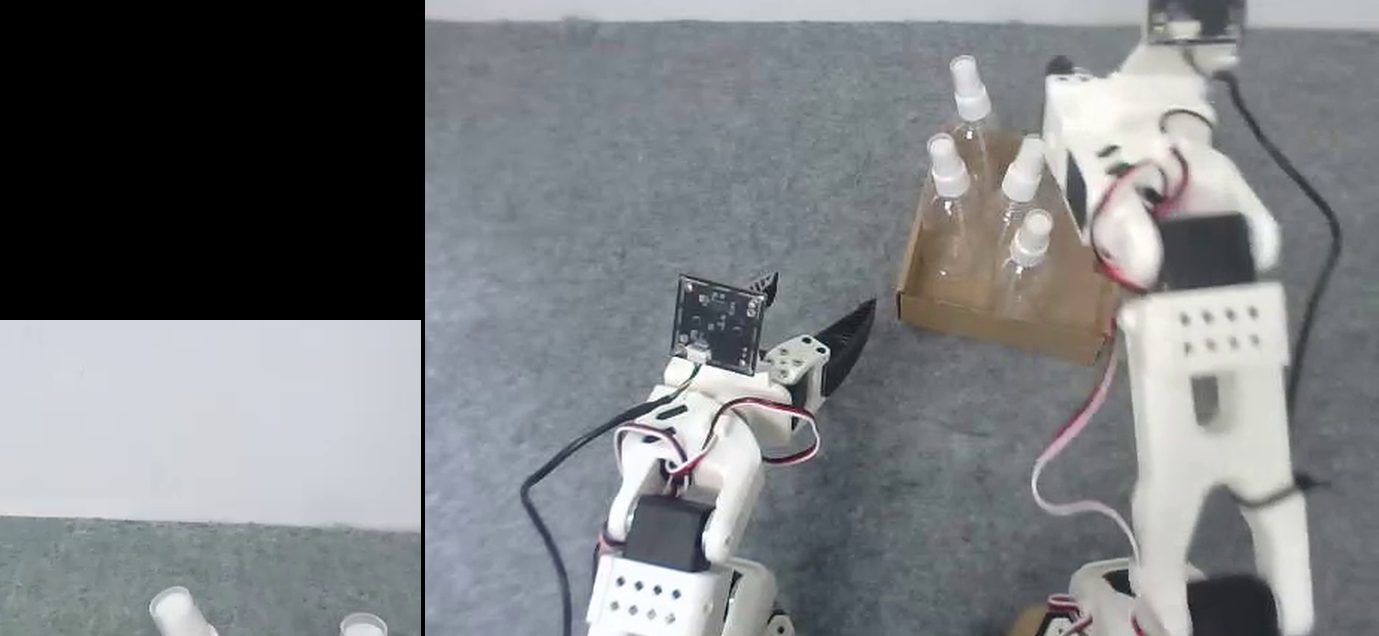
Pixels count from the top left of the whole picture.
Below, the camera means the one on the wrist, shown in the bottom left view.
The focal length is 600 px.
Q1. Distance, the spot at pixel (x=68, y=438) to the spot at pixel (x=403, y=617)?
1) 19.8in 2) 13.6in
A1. 2)

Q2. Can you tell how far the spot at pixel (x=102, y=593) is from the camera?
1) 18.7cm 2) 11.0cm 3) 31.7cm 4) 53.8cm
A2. 4)

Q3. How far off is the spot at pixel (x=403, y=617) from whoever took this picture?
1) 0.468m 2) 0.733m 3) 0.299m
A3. 1)

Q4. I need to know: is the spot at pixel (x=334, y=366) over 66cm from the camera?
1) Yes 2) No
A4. 2)

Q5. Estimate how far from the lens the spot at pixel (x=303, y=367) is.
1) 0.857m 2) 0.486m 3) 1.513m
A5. 2)

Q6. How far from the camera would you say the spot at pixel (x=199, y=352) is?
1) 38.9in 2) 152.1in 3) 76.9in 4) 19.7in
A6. 4)

